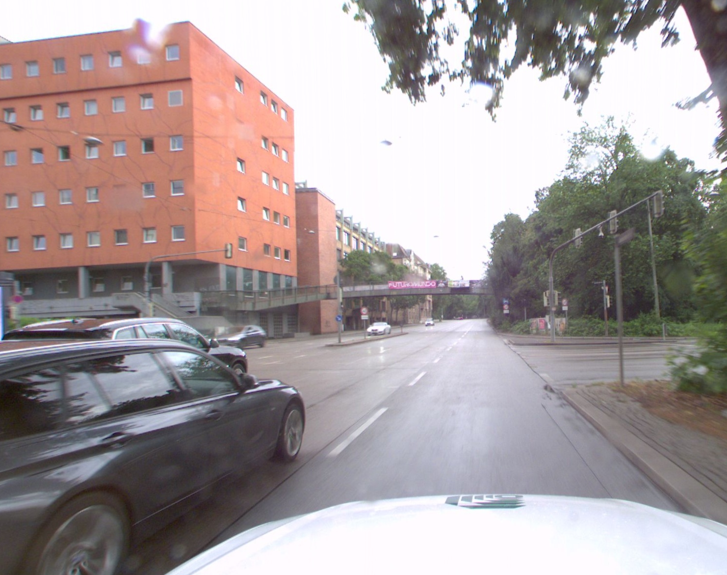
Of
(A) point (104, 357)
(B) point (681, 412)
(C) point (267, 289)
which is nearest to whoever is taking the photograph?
(A) point (104, 357)

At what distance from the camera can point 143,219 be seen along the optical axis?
4807cm

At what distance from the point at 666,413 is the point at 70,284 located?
58.1 m

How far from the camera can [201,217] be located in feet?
155

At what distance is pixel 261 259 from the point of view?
181 ft

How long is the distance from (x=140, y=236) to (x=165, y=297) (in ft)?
19.6

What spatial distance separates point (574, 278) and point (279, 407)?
4399cm

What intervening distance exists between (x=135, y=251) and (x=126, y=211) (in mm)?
3542

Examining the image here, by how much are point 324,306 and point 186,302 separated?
2416cm

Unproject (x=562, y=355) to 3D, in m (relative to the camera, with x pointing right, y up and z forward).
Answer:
(8.04, -2.70, 17.89)

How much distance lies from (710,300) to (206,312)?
44.3m

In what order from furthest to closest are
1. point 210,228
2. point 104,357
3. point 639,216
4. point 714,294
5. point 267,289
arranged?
point 267,289, point 210,228, point 639,216, point 714,294, point 104,357

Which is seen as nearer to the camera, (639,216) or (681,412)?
(681,412)

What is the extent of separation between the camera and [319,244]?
2664 inches

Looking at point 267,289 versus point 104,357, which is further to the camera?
point 267,289

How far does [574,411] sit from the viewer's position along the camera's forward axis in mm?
7018

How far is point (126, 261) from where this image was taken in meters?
48.4

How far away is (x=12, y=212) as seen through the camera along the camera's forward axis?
53.1 metres

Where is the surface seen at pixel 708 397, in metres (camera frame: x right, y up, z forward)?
(5.51, -1.73, 6.53)

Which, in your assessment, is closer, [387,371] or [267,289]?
[387,371]

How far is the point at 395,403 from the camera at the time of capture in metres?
8.73

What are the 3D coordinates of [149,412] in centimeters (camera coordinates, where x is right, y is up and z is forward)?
(-132, -81, 347)

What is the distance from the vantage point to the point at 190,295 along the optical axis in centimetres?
4571
